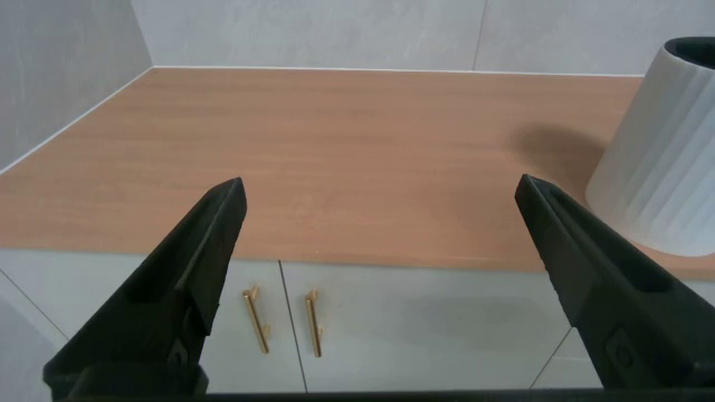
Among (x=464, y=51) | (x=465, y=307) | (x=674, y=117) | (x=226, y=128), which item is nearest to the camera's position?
(x=674, y=117)

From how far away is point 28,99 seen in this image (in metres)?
0.60

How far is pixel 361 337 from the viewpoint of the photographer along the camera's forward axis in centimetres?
56.8

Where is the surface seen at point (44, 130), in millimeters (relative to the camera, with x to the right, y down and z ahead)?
(-549, -131, 626)

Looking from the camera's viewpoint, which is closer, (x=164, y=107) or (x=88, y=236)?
(x=88, y=236)

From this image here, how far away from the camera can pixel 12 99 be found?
572mm

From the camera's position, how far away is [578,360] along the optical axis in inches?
24.05

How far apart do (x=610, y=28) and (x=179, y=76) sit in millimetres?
1002

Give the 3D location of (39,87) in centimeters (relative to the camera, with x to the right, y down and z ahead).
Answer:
(-54.7, -20.2, 61.5)

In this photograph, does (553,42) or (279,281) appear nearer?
(279,281)

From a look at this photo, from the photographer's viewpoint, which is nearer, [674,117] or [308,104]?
[674,117]

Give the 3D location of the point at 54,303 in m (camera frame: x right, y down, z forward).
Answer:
(-0.456, 0.148, 0.537)

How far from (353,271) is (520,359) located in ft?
1.24

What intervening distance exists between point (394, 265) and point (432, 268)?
1.75 inches

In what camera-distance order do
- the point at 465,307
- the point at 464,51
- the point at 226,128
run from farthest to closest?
the point at 464,51 → the point at 226,128 → the point at 465,307

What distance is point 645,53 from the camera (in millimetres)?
843

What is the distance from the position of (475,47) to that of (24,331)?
1.04m

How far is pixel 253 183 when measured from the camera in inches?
20.70

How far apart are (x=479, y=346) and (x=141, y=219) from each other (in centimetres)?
53.2

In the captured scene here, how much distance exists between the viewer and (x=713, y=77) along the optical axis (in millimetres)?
332

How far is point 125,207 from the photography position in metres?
0.49

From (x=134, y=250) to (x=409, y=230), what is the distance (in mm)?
335

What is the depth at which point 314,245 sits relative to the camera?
0.44m
